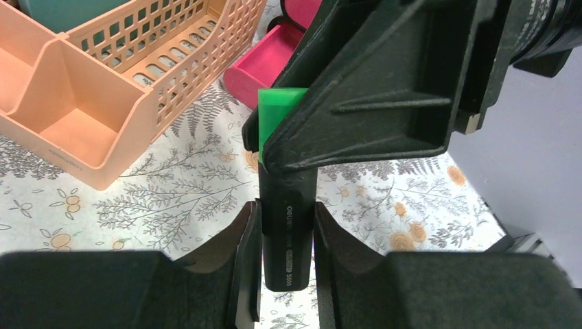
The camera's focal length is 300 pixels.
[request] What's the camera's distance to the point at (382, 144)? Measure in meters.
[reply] The distance from the camera to the point at (382, 144) comes out to 0.129 meters.
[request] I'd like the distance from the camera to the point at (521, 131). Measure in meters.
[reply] The point at (521, 131) is at a depth of 0.519 meters.
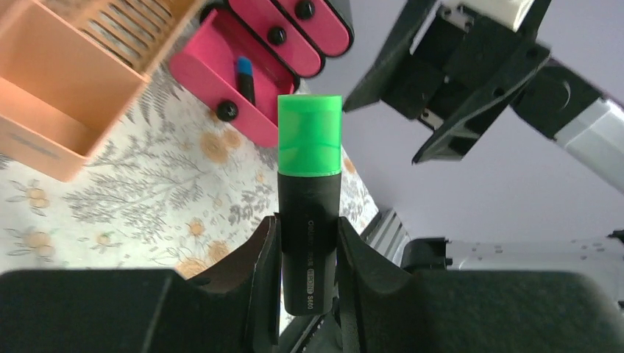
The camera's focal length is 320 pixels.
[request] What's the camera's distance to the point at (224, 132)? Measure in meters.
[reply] The distance from the camera to the point at (224, 132) comes out to 0.439 meters.
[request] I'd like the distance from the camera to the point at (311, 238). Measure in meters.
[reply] The point at (311, 238) is at a depth of 0.137 meters.
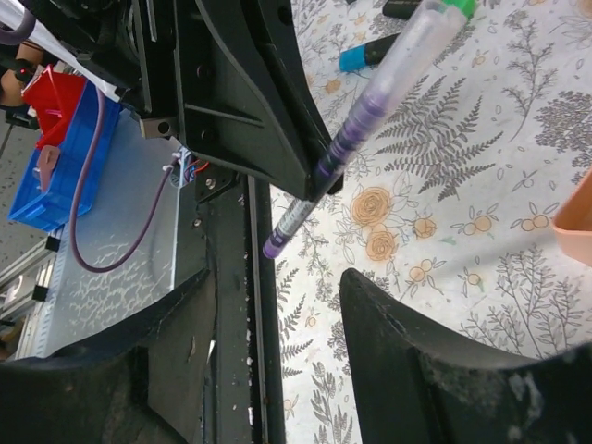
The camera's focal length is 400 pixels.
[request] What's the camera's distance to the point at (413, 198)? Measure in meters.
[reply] The distance from the camera to the point at (413, 198) comes out to 0.345 meters.
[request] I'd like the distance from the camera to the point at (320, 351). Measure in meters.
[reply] The point at (320, 351) is at a depth of 0.341 meters.
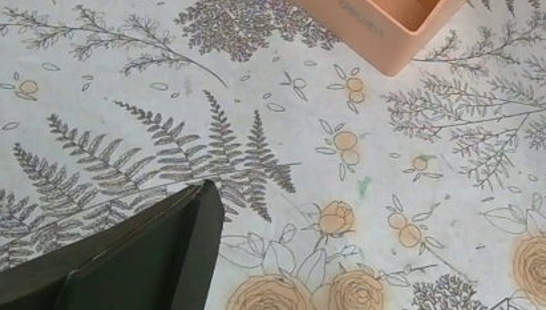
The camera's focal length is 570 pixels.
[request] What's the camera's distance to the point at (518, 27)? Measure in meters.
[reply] The distance from the camera to the point at (518, 27) comes out to 0.357 meters.
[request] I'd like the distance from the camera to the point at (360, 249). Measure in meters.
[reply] The point at (360, 249) is at a depth of 0.282 meters.
